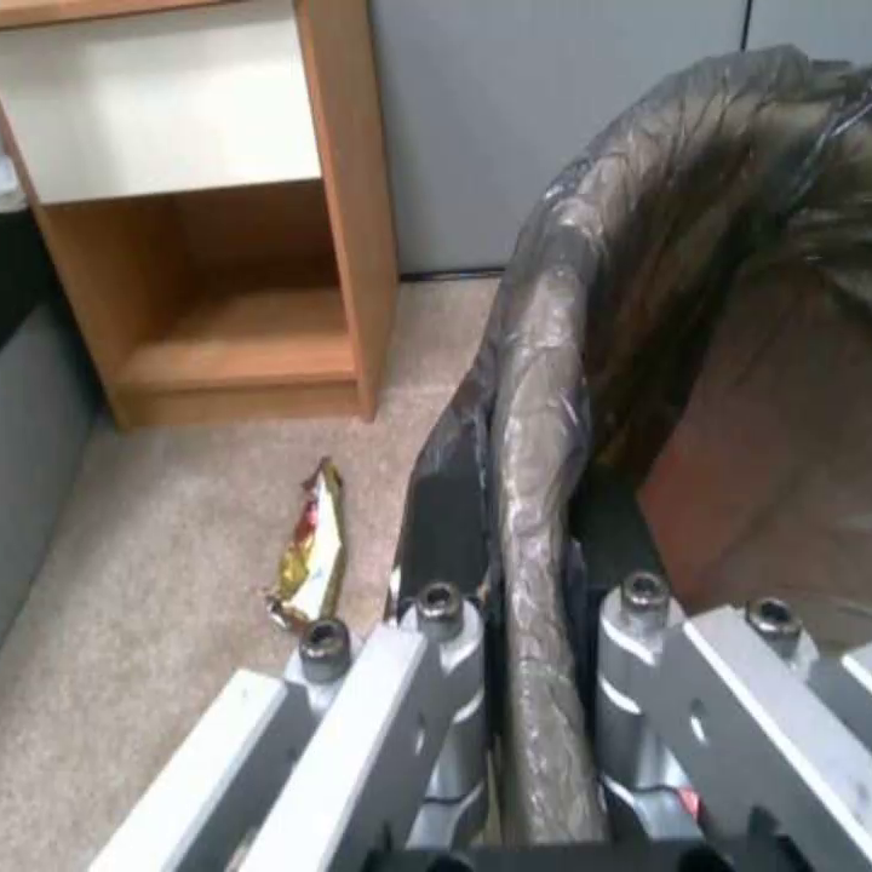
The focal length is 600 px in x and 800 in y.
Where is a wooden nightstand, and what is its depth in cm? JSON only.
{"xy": [194, 141], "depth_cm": 67.1}
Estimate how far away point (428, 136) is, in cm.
100.8
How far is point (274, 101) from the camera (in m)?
0.643
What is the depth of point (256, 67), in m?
0.626
